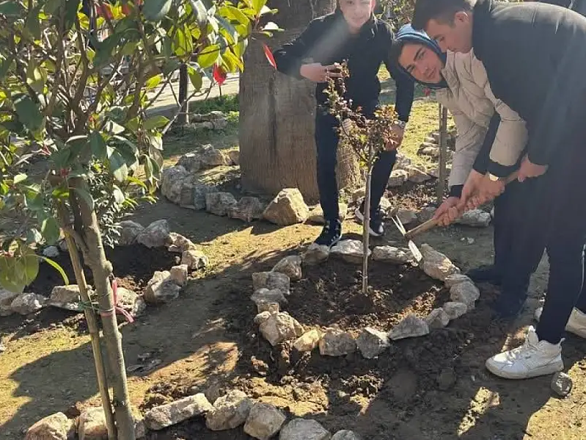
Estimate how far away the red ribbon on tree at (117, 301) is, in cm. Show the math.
Opposite edges: (110, 277), (130, 322)
Real span ≈ 18.1 cm
Span in pixels = √((130 - 110)² + (322 - 277)²) = 49 px
Focal length ≈ 680 px
Distance from the camera = focal length × real span / span in pixels = 680 × 18.1 / 49 = 251.2 cm
